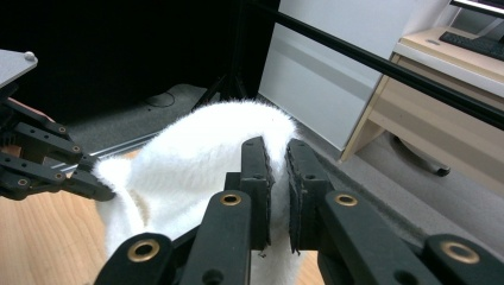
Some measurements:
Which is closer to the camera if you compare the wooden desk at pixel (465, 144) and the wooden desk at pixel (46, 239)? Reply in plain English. The wooden desk at pixel (46, 239) is closer.
